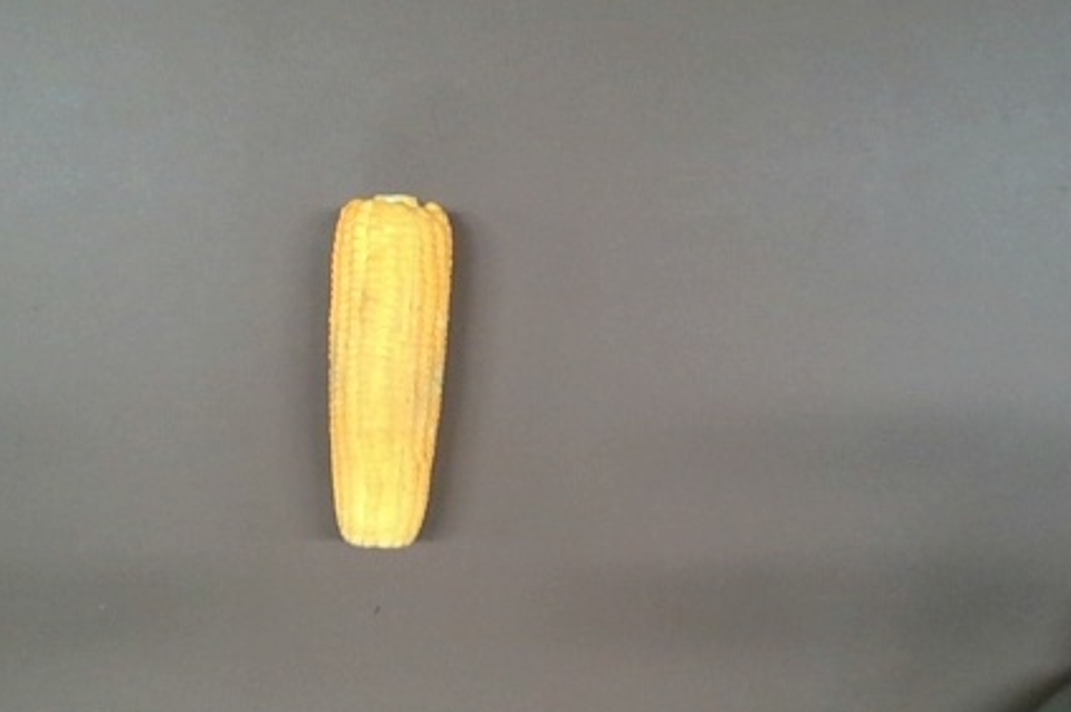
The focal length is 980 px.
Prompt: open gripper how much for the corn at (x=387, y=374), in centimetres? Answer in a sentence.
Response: For the corn at (x=387, y=374), the width is 5.0 centimetres.

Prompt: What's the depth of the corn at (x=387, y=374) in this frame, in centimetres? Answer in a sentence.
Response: Seen from the camera, the corn at (x=387, y=374) lies at a depth of 41.4 centimetres.

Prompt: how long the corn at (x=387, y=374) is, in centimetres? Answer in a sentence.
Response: The real-world length of the corn at (x=387, y=374) comes to approximately 15.3 centimetres.

